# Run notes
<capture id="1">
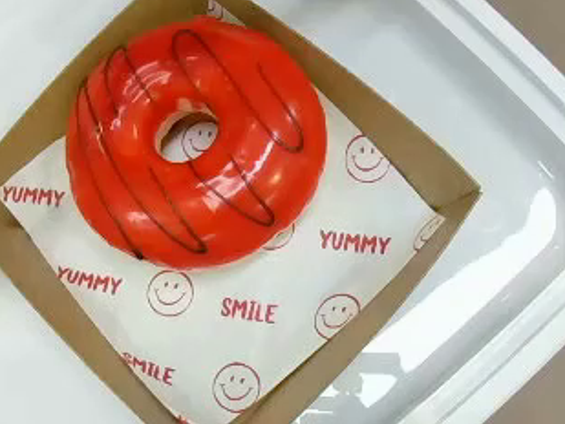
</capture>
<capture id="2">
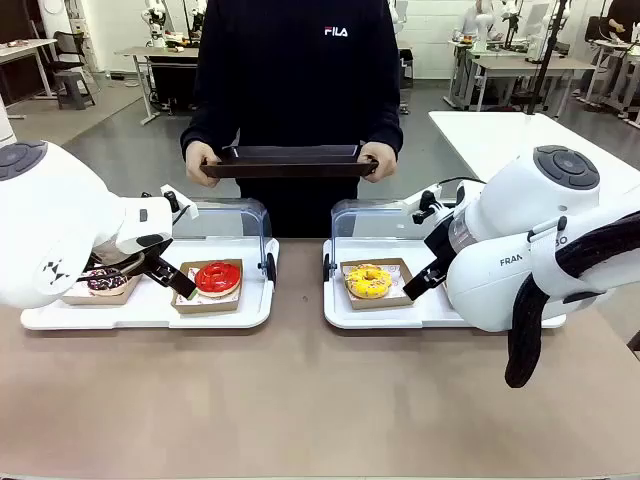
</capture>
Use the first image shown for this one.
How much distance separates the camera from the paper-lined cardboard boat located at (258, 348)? About 8.8 inches
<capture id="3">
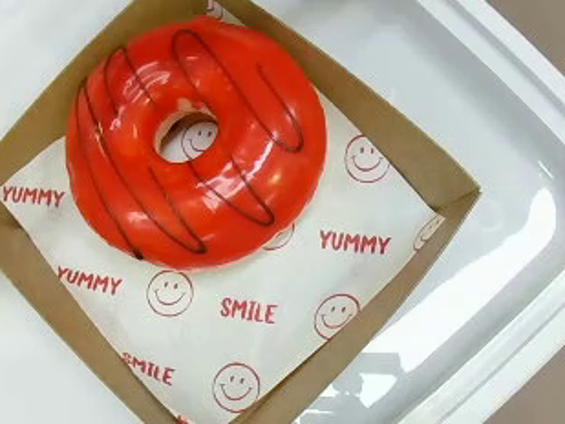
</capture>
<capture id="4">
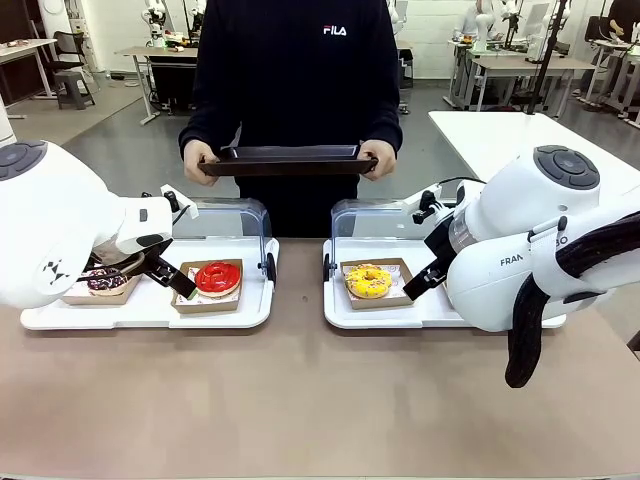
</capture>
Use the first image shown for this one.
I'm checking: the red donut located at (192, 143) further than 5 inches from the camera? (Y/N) Y
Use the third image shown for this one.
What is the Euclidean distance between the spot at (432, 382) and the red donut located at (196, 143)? About 4.7 inches
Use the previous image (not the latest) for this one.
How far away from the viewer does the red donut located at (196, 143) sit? About 9.2 inches
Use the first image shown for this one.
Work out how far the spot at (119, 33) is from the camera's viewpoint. About 9.4 inches
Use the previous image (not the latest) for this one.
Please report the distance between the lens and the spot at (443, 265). About 9.1 inches
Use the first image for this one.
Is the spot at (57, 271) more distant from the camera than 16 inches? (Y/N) N
